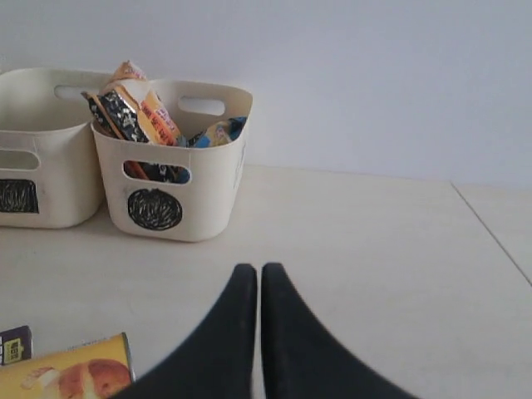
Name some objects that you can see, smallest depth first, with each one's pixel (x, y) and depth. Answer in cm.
yellow food package: [100, 369]; 29.9 cm
cream plastic basket: [50, 174]; 48.0 cm
cream plastic basket: [199, 209]; 49.9 cm
yellow food package: [129, 103]; 50.9 cm
yellow food package: [223, 132]; 56.1 cm

